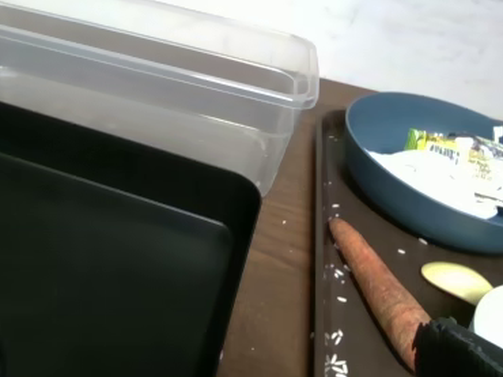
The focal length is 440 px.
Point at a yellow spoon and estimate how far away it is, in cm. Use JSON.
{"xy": [453, 278], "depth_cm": 31.0}
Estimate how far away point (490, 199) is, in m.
0.365
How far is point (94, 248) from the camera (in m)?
0.285
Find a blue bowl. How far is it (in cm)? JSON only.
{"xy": [384, 115], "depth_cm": 44.1}
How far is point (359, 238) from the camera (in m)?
0.311
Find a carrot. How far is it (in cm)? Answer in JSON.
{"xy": [399, 312], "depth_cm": 26.0}
